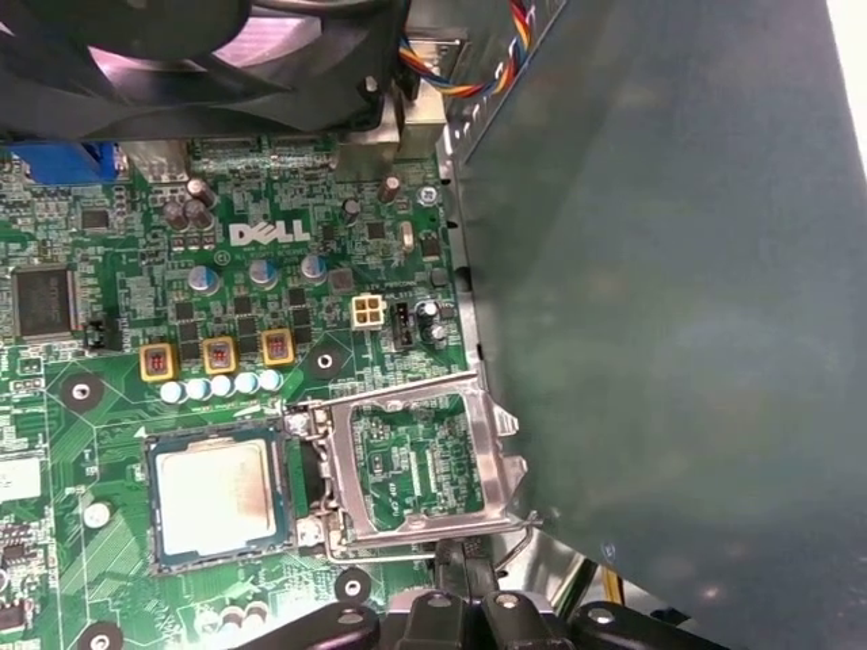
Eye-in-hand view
A gripper closing on the metal socket bracket at [501, 473] needs an opening of about six centimetres.
The metal socket bracket at [501, 473] sits seventeen centimetres from the camera.
The distance from the camera to the green motherboard is sixteen centimetres.
